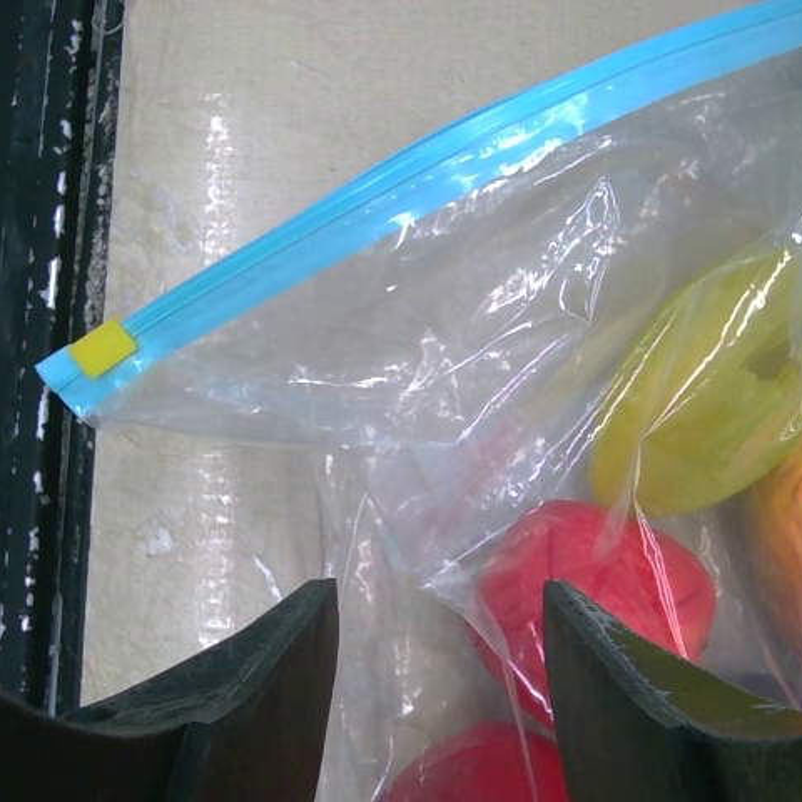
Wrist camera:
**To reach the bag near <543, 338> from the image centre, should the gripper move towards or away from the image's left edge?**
Away from.

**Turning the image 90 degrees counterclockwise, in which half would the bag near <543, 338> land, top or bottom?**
Top.

